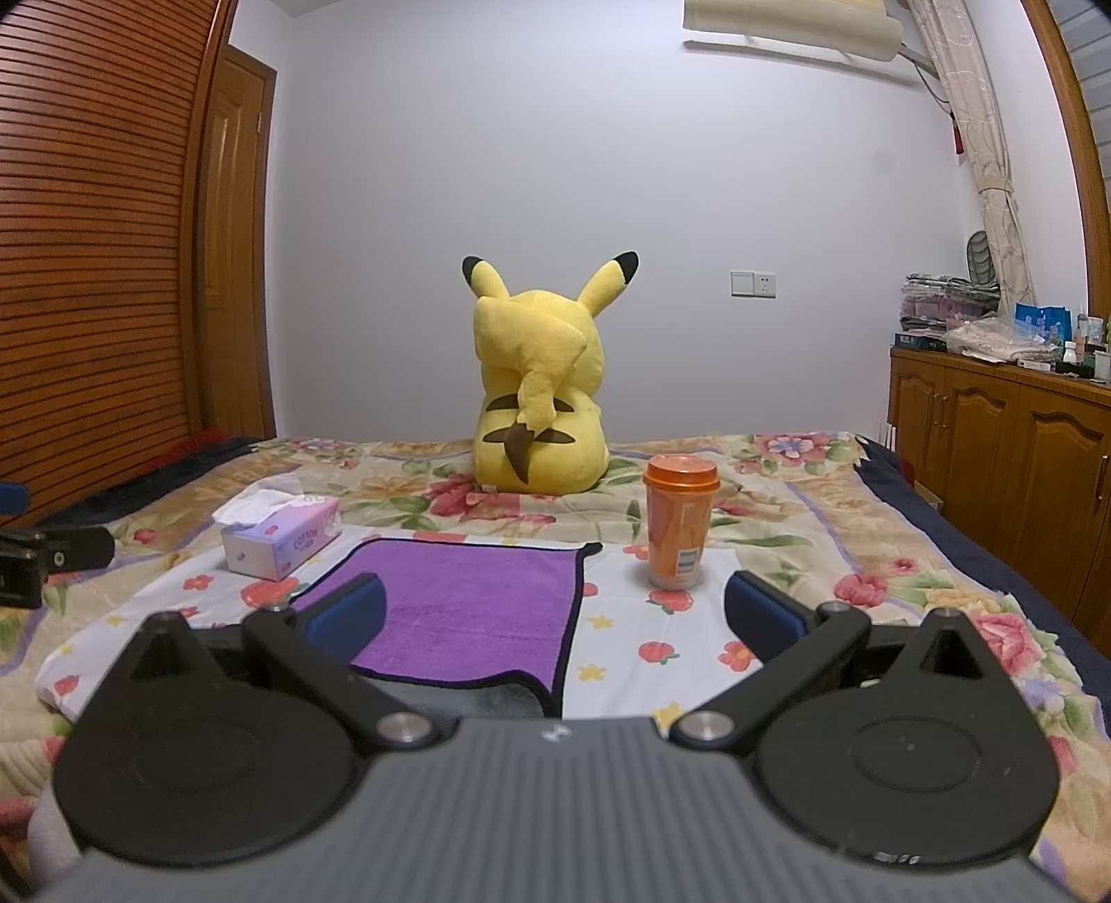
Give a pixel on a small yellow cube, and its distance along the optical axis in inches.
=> There isn't a small yellow cube in this view.
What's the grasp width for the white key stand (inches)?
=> I don't see any white key stand in this image.
